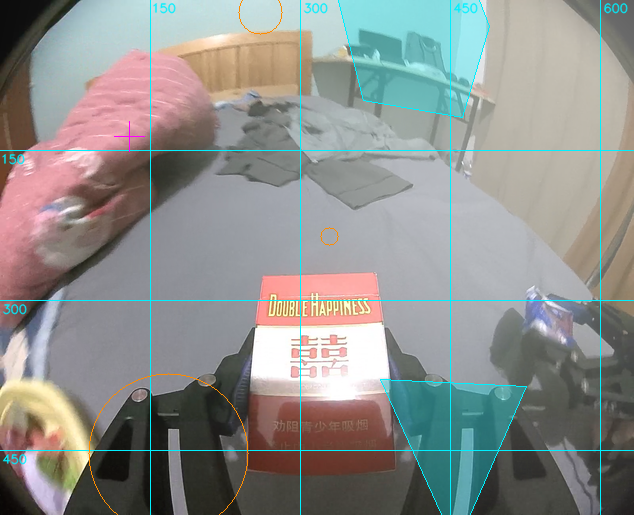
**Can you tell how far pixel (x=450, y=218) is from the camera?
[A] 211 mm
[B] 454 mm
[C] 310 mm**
[C]

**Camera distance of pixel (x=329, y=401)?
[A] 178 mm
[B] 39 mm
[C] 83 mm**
[C]

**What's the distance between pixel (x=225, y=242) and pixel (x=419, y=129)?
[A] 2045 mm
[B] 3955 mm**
[A]

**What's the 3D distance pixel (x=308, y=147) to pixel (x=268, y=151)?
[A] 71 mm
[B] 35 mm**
[A]

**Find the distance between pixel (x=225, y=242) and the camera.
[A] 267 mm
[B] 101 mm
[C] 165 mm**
[A]

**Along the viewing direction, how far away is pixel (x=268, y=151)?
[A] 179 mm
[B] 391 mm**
[B]

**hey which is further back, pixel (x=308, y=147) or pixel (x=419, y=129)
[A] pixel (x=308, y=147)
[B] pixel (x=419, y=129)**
[B]

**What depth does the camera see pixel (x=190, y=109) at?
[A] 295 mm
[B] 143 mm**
[A]

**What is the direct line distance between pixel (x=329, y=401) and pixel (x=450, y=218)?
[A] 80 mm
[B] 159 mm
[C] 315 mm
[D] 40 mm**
[C]

